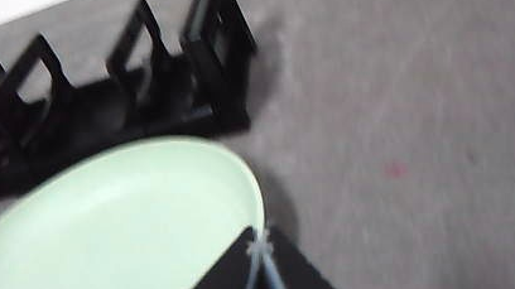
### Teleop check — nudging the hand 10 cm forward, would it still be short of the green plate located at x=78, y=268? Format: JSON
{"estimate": true}

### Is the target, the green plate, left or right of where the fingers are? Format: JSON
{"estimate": "left"}

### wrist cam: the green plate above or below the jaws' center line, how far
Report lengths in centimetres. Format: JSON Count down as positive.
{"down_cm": 12.1}

